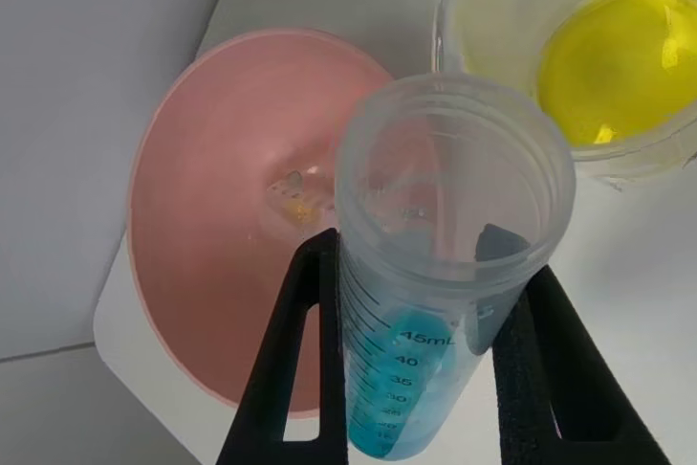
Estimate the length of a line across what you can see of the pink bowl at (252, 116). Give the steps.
Physical span ~ 14.2 cm
Opposite edges: (159, 336), (304, 29)
Span in pixels = sqrt((304 - 159)**2 + (336 - 29)**2) = 340 px
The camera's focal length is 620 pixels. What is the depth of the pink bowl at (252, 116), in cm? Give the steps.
Distance = focal length * physical span / span in pixels = 620 * 14.2 / 340 = 25.9 cm
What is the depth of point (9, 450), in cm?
41.5
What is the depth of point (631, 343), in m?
0.256
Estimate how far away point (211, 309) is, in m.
0.289
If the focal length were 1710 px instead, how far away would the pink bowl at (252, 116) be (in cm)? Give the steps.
Distance = focal length * physical span / span in pixels = 1710 * 14.2 / 340 = 71.4 cm
